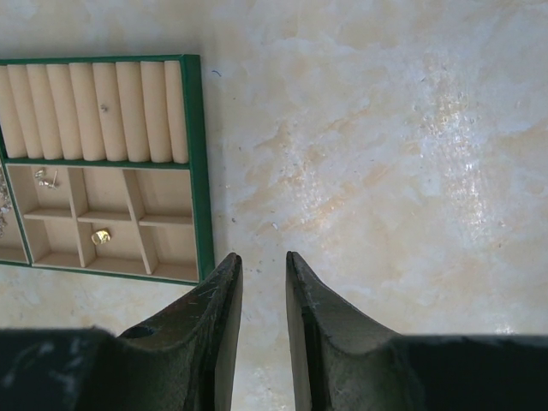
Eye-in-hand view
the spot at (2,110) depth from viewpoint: 9.9 inches.
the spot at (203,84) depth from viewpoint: 9.4 inches.
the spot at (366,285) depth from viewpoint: 10.4 inches.
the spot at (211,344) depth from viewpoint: 3.0 inches.
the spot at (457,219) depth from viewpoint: 9.2 inches.
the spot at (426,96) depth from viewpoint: 8.5 inches.
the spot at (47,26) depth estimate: 9.7 inches.
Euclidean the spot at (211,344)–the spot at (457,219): 8.1 inches.
